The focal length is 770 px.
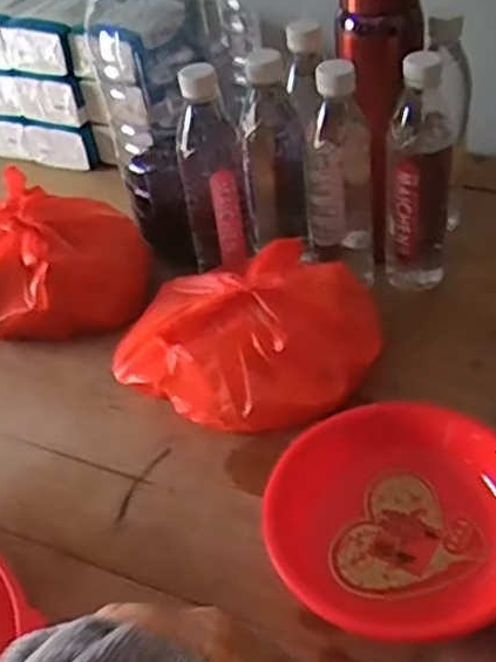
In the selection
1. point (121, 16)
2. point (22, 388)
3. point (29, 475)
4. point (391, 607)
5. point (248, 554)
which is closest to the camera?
point (391, 607)

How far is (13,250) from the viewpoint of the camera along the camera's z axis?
72.0cm

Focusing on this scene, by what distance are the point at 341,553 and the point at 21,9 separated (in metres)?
0.818

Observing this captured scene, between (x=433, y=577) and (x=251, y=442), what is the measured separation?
186 mm

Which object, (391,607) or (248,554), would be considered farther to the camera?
(248,554)

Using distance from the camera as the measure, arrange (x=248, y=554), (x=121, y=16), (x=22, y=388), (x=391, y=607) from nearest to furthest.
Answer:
(x=391, y=607) → (x=248, y=554) → (x=22, y=388) → (x=121, y=16)

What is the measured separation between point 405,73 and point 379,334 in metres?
0.216

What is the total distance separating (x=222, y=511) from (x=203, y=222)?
0.931 feet

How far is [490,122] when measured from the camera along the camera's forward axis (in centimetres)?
122.9

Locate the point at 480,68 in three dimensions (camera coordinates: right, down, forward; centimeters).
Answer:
(34.5, -38.9, 114.5)

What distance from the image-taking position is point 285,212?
765mm

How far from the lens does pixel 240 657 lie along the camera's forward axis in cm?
28.8

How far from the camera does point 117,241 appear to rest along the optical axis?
2.414 feet

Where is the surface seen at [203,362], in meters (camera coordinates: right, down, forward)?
(-0.036, 0.026, 0.625)

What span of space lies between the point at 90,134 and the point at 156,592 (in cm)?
63.9

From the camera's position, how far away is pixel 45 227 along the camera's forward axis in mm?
722

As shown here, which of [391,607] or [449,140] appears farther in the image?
[449,140]

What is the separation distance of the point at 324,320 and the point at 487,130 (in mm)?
757

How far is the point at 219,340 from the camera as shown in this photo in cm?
62.4

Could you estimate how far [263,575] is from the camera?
0.537 metres

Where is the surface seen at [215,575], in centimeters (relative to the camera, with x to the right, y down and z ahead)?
(-2.3, 17.5, 54.4)

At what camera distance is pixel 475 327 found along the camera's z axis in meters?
0.678

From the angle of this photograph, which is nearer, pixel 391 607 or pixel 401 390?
pixel 391 607
